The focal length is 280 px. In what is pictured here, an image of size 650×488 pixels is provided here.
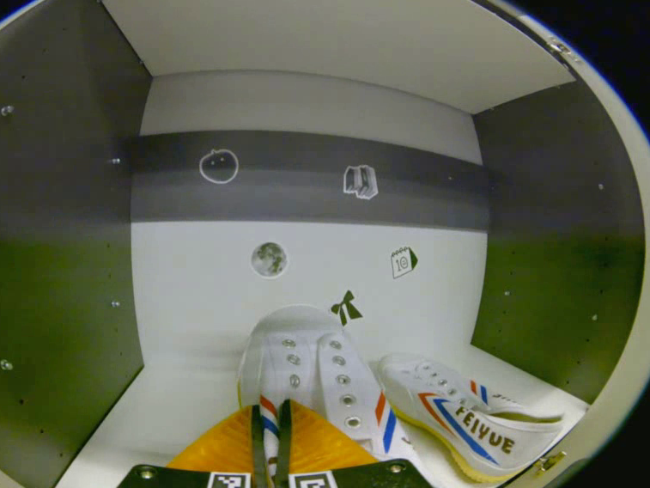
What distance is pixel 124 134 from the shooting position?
8.79 inches

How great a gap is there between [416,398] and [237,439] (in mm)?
190

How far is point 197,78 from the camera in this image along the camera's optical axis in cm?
27.9

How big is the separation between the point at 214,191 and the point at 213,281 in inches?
4.73

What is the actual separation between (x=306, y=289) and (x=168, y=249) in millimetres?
175

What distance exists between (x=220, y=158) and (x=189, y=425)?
33.3 cm

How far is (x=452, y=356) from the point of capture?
37.9 centimetres

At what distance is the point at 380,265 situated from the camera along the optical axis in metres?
0.36

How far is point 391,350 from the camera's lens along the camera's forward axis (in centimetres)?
37.6

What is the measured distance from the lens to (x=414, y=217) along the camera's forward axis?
37.0cm

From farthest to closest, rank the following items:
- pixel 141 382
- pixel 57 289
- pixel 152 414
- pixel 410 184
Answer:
pixel 410 184, pixel 141 382, pixel 152 414, pixel 57 289

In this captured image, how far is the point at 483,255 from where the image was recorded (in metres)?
0.41

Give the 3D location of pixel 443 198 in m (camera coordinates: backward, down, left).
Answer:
(-0.384, -0.078, -0.180)

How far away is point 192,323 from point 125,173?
222 millimetres

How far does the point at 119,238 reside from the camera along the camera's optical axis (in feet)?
0.77

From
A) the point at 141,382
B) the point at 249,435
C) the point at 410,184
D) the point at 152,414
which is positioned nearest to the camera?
the point at 249,435

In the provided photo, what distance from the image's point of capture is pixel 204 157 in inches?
11.23

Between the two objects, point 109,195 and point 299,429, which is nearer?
point 299,429

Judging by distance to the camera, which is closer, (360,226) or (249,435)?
(249,435)

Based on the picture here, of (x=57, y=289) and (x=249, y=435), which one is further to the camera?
(x=57, y=289)

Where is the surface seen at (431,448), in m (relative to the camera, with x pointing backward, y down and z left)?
(-0.167, 0.197, -0.110)

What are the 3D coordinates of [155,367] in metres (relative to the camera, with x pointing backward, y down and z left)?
(-0.277, 0.185, 0.217)

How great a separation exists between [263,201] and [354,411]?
260 millimetres
